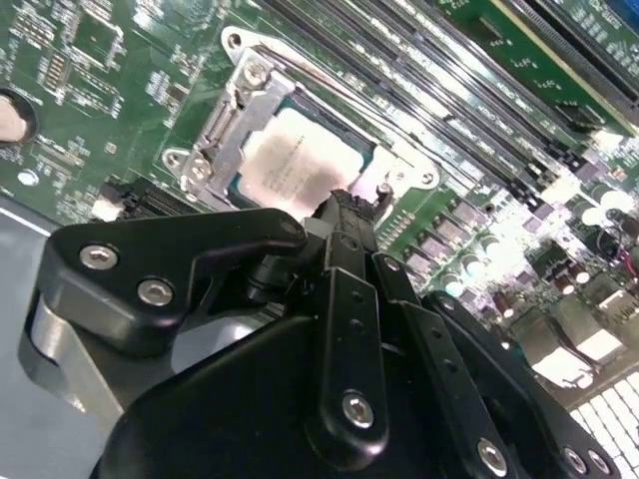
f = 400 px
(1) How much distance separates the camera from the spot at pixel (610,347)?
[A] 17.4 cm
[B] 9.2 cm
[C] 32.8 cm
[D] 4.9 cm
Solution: A
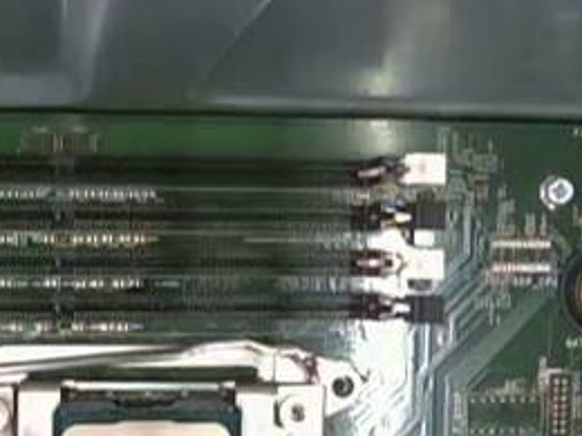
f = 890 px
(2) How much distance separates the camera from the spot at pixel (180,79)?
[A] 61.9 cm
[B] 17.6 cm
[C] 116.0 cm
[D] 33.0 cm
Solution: B
